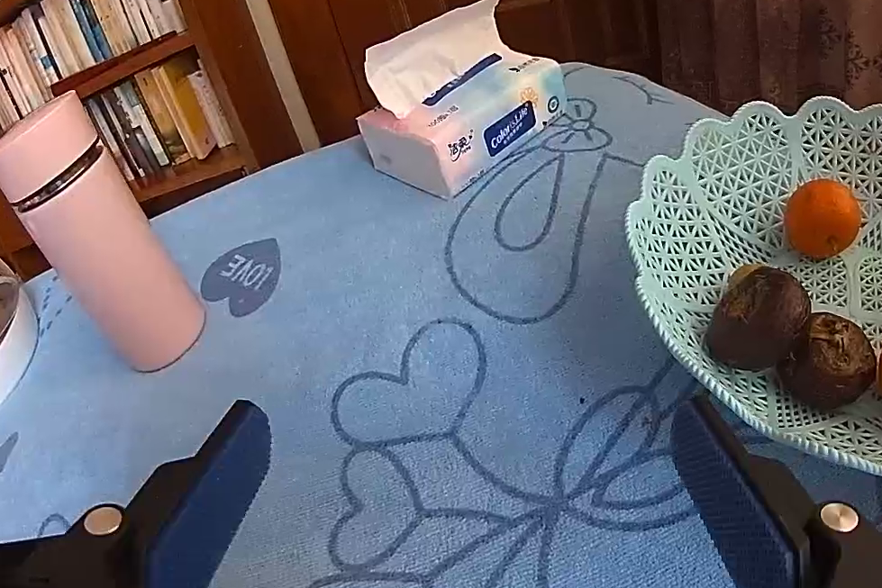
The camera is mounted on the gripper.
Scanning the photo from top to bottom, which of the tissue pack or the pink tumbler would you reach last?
The pink tumbler.

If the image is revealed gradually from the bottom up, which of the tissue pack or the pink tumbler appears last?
The tissue pack.

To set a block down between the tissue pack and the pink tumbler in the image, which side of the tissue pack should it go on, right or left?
Left.

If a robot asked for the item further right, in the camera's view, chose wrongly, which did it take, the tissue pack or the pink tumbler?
The pink tumbler.

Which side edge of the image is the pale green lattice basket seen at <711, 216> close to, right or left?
Right.

